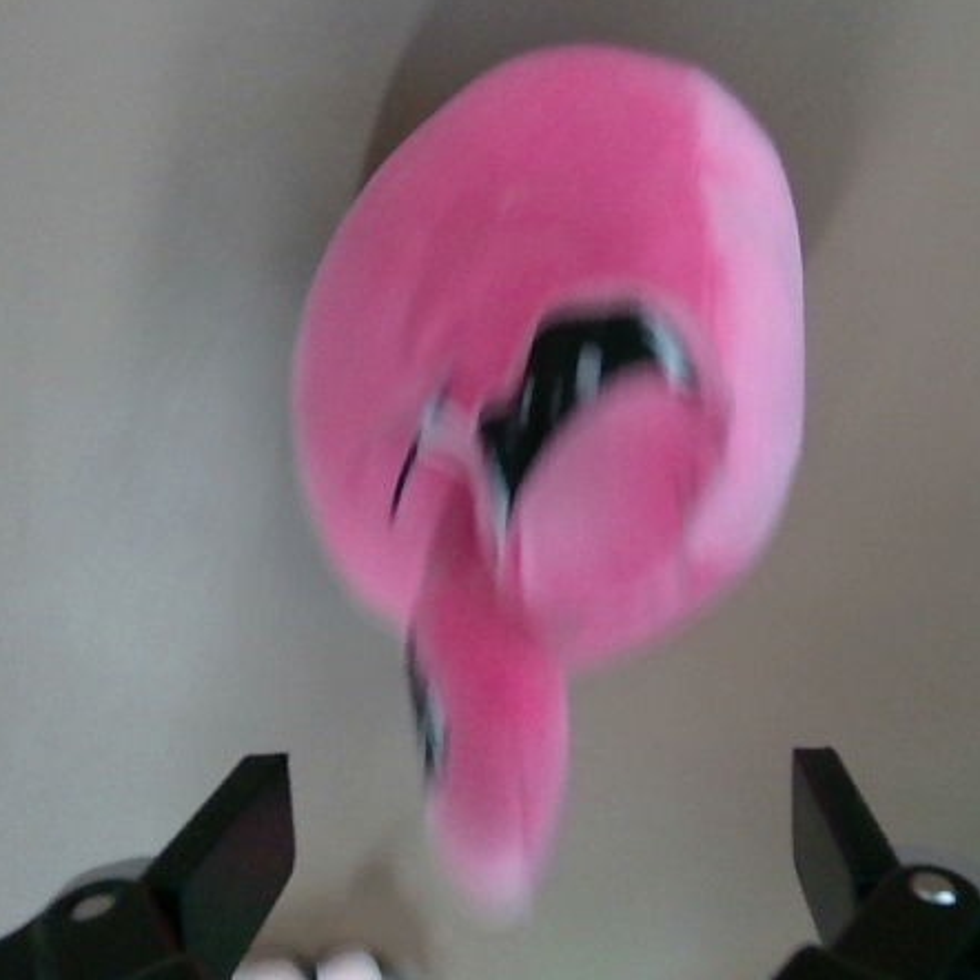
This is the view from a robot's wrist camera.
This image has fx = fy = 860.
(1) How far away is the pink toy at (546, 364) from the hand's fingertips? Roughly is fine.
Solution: 76 mm
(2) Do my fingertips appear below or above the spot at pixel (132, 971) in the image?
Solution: above
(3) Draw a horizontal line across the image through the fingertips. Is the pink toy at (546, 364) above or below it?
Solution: above
